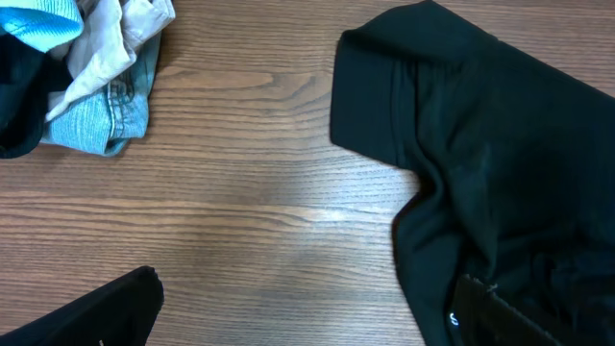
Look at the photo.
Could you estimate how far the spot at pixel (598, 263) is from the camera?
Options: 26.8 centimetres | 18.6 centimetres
26.8 centimetres
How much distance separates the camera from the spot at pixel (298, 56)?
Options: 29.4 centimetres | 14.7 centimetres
29.4 centimetres
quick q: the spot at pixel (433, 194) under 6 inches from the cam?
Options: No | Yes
No
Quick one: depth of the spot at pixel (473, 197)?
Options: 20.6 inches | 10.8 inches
10.8 inches
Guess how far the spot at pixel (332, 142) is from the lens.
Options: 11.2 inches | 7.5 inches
11.2 inches
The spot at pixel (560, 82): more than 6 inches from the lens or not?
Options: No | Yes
Yes
